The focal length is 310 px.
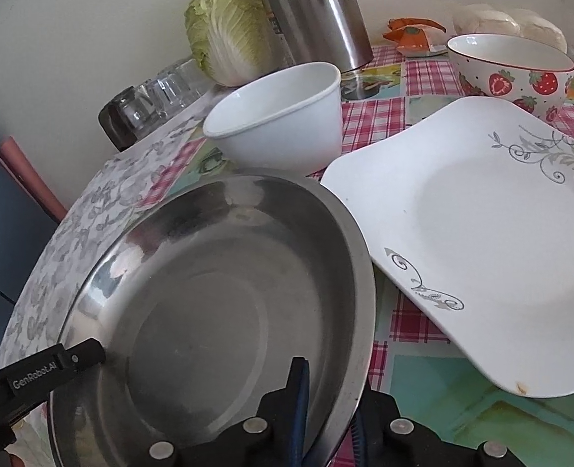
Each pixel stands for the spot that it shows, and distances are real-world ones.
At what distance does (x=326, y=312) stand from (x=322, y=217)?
0.046 m

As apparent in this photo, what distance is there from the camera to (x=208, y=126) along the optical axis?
221 mm

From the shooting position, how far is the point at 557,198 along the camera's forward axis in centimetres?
12.6

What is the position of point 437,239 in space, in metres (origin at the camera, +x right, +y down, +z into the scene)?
(0.075, 0.001, 0.142)

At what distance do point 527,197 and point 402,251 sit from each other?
3.49 inches

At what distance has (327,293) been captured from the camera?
0.471 feet

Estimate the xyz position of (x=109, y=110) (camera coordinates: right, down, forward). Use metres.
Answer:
(-0.329, -0.239, 0.465)

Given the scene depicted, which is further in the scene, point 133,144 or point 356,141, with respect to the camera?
point 133,144

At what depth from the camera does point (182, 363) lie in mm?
159

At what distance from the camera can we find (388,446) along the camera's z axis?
62 millimetres

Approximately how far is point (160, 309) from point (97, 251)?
0.180 m

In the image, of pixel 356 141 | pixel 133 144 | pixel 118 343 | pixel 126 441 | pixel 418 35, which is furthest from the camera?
pixel 133 144

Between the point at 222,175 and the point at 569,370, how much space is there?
0.715 feet

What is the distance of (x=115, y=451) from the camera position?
133 mm

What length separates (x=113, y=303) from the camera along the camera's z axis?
0.692ft

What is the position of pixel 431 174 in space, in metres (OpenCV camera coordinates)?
(0.087, -0.039, 0.172)

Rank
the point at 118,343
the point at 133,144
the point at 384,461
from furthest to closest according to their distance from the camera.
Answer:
1. the point at 133,144
2. the point at 118,343
3. the point at 384,461

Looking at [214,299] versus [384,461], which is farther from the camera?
[214,299]

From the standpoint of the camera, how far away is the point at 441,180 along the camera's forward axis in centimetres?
16.7

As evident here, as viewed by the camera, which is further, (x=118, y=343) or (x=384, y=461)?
(x=118, y=343)

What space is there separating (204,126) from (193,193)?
5.2 cm

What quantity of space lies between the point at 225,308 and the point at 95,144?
102.9cm

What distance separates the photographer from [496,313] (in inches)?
3.98
